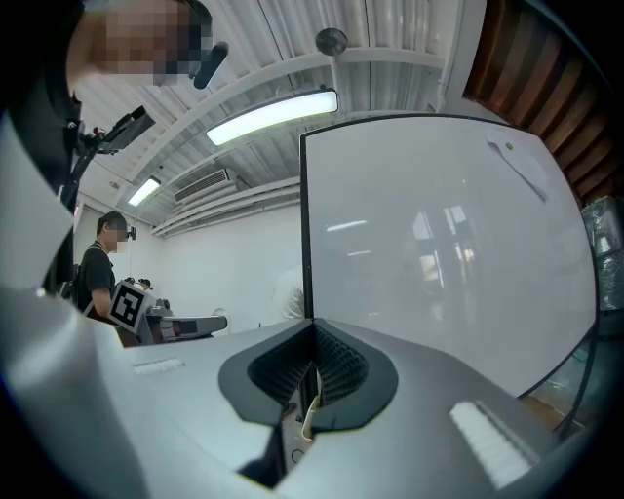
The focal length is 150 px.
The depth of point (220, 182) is 1.78m.
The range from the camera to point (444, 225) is 0.25m.
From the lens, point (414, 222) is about 0.27m away.
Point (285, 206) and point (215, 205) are 1.16m apart.
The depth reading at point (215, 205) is 2.11m.
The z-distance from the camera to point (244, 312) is 1.96m.
